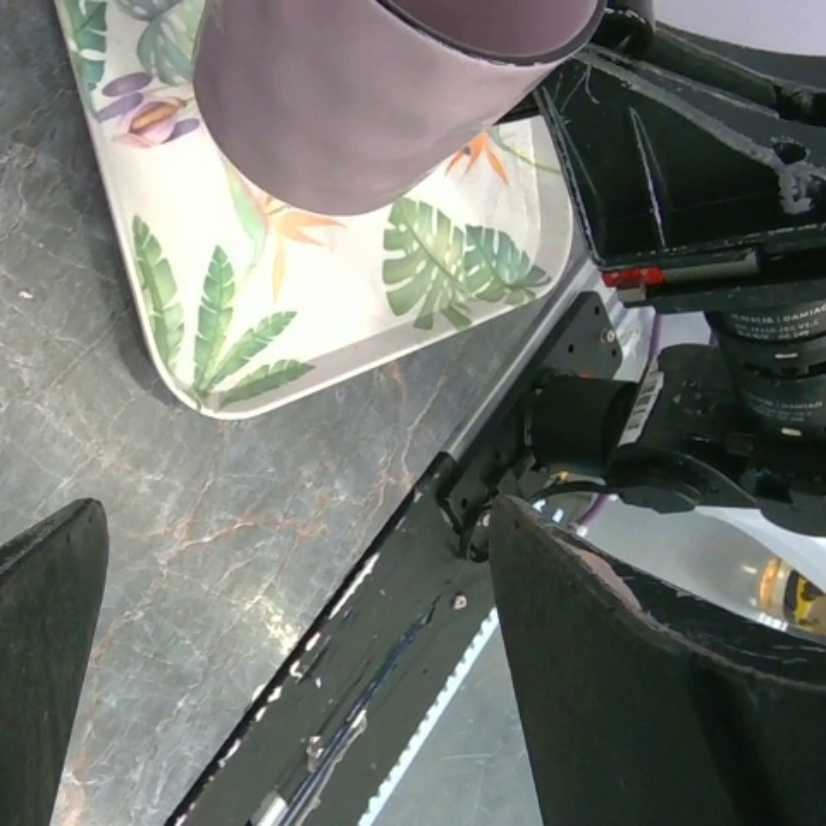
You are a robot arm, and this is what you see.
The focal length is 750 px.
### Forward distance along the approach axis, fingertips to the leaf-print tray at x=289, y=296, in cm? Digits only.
19

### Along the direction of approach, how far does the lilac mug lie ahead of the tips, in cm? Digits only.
9

